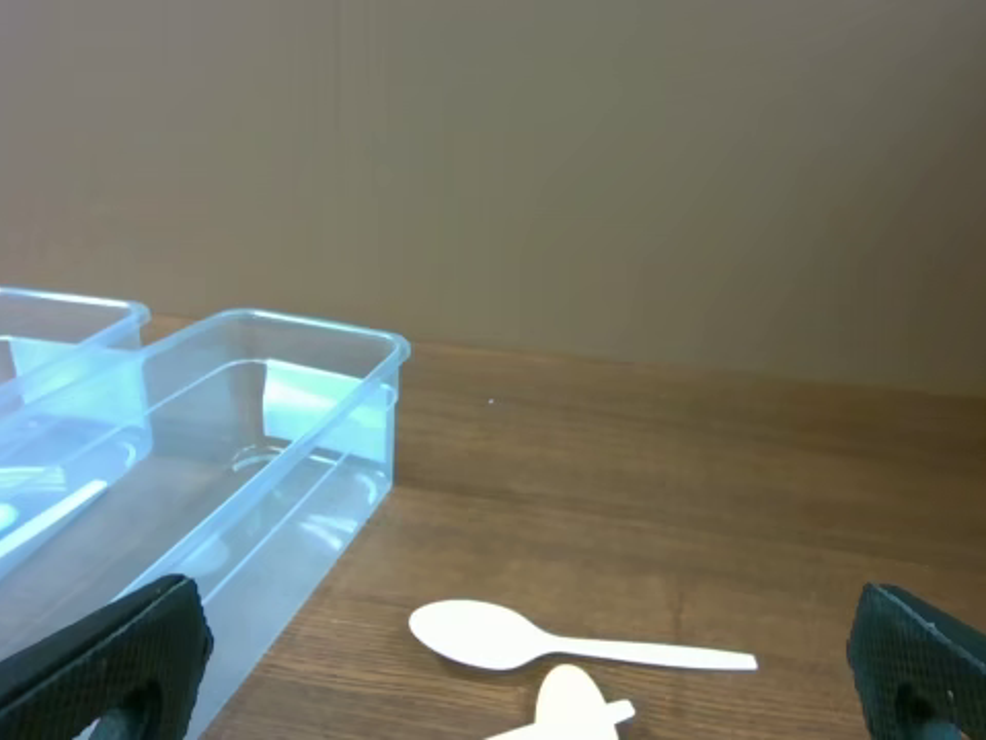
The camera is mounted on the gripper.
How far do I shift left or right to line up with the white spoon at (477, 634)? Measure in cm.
2.5 cm to the left
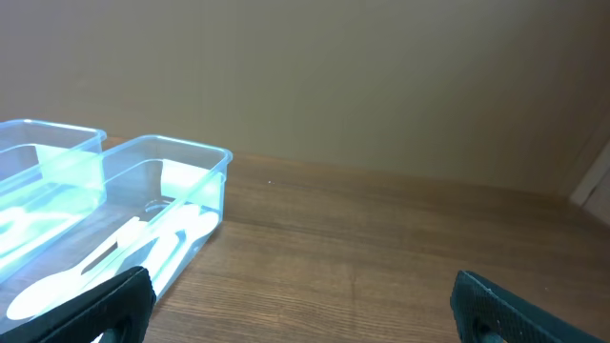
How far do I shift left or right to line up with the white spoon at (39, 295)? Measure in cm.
24.4 cm to the left
